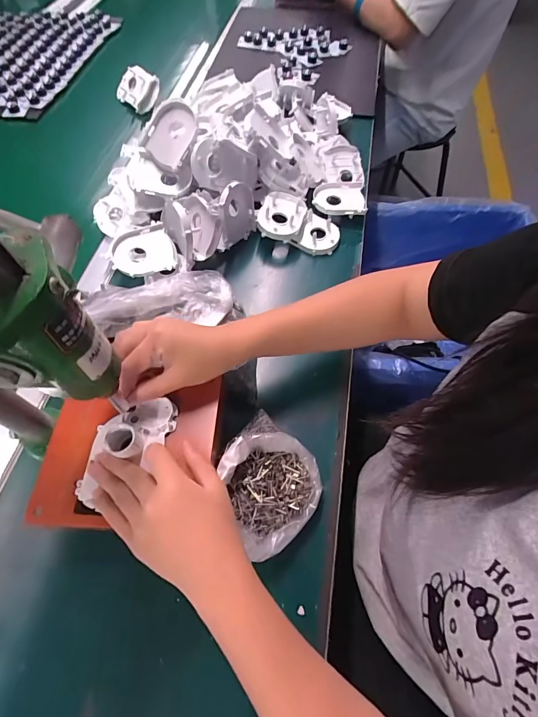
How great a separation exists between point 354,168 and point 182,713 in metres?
0.69

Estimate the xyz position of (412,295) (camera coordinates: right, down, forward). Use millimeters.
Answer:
(150, -66, 385)

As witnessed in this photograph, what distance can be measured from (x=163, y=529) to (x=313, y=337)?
22.7 cm

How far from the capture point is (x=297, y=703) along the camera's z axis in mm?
241

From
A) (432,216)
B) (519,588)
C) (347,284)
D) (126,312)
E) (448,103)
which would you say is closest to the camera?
(519,588)

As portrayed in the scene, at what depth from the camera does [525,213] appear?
29.11 inches

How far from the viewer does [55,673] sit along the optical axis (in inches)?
12.29

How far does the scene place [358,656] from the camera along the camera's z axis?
1.356ft

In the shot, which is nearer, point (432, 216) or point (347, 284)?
point (347, 284)

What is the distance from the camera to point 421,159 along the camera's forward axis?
140.6 centimetres

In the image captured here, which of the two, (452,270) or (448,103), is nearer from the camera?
(452,270)

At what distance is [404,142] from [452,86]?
0.544 feet

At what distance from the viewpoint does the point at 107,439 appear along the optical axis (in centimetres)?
31.7

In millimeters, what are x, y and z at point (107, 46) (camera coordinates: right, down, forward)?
(-369, -716, 848)

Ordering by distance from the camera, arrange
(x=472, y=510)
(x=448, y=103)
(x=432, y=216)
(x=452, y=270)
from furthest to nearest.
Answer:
1. (x=448, y=103)
2. (x=432, y=216)
3. (x=452, y=270)
4. (x=472, y=510)

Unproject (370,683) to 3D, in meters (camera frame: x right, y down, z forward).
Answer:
(0.109, 0.349, 0.395)

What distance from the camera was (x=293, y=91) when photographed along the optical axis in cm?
65.3

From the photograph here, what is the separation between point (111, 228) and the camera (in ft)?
1.82

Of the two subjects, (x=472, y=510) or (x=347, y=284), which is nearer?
(x=472, y=510)

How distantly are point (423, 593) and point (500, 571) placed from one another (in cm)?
7.2

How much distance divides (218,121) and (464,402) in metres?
0.47

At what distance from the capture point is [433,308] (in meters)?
0.35

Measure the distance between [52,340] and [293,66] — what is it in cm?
83.7
